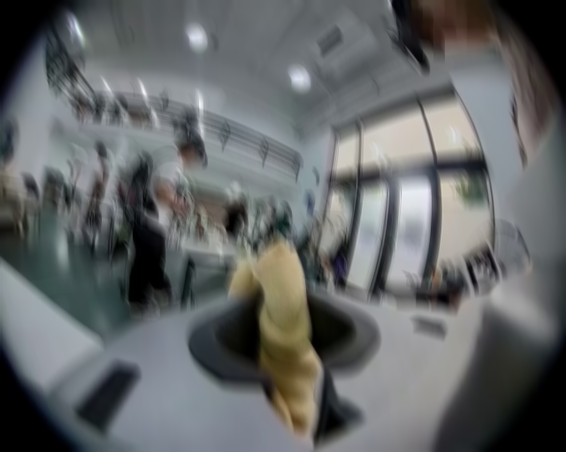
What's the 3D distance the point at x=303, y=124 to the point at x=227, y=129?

2.65 m

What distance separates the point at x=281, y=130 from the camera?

4.33 m

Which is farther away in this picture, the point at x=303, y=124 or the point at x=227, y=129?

the point at x=303, y=124

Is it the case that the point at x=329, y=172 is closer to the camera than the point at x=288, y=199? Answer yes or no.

yes

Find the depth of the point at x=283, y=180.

4.24 m

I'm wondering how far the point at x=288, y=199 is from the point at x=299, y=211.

1.00 m

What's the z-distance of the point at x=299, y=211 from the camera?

4.22 m

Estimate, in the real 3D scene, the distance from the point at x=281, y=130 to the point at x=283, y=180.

2.03 m

